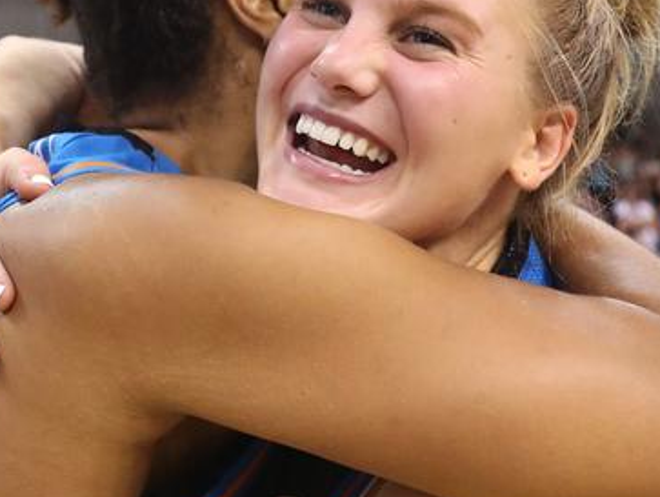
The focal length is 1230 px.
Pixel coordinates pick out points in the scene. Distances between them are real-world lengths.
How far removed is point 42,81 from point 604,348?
107 cm

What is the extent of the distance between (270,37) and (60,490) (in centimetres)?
67

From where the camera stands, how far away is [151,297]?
1.00 metres

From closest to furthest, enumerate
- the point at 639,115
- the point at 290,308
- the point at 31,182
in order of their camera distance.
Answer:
the point at 290,308, the point at 31,182, the point at 639,115

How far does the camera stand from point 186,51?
1.52 meters

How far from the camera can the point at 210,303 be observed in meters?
1.00

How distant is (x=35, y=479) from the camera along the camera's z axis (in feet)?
3.60

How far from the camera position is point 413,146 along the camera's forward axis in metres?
1.22

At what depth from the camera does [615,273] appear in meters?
1.33

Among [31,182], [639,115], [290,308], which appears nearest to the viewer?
[290,308]

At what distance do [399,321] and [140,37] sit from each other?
2.17 feet

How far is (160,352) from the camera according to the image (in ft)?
3.34

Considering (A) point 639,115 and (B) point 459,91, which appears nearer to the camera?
(B) point 459,91

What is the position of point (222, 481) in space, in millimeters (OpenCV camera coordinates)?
(-106, 230, 1223)

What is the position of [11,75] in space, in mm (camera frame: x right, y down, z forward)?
(-479, -260, 1835)

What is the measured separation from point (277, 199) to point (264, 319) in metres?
0.18

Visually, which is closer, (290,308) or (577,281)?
(290,308)

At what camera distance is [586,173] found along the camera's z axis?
1.54 meters

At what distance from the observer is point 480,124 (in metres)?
1.23

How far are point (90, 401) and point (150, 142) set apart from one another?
46 cm

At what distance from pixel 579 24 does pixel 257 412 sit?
0.56 m

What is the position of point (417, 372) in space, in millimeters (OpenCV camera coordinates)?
(71, 100, 1003)
